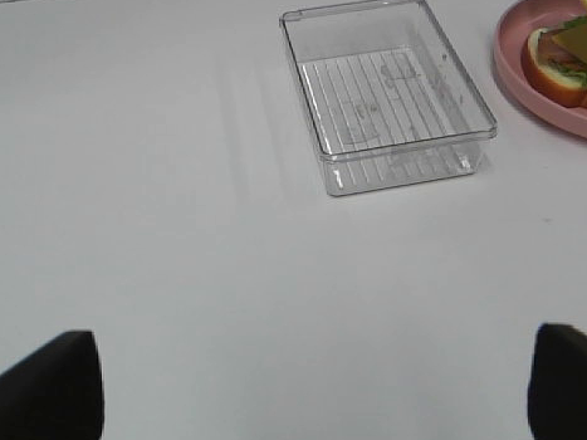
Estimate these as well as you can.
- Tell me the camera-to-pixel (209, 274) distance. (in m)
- about 0.433 metres
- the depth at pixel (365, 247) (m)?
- about 0.444 metres
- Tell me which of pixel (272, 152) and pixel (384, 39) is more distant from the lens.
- pixel (384, 39)
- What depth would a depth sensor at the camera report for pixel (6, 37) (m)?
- about 0.625 metres
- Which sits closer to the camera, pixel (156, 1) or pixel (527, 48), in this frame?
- pixel (527, 48)
